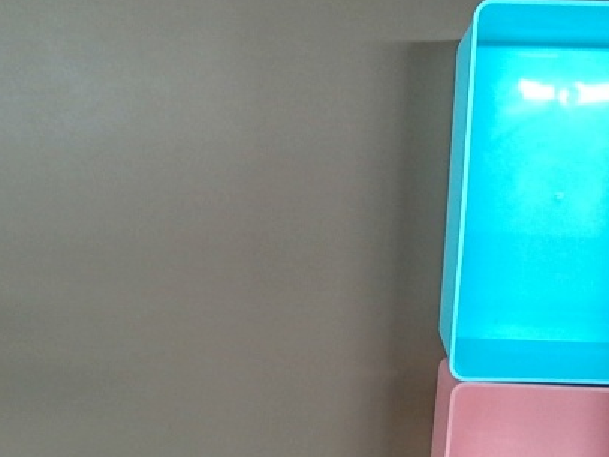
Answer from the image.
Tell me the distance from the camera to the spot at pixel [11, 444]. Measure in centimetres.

63.0 centimetres.

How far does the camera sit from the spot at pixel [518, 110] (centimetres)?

58.0 centimetres.

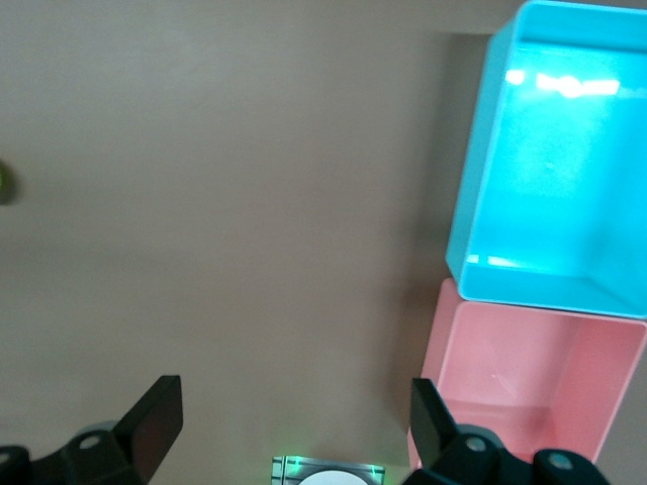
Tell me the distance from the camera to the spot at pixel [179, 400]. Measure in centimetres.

14.9 centimetres.

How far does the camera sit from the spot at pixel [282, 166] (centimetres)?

52.8 centimetres.

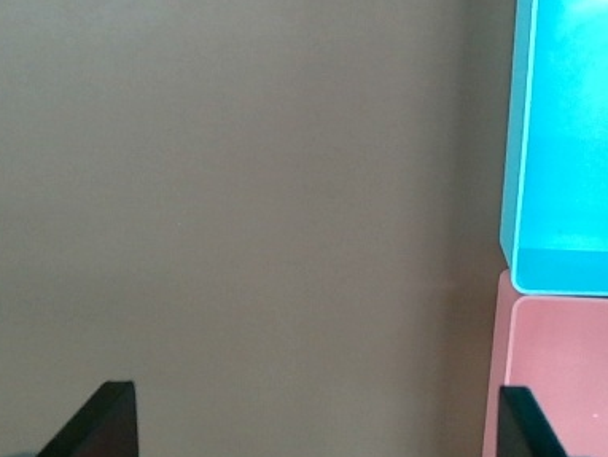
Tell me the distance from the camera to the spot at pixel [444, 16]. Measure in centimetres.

55.1 centimetres.

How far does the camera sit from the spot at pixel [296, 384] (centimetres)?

66.0 centimetres.

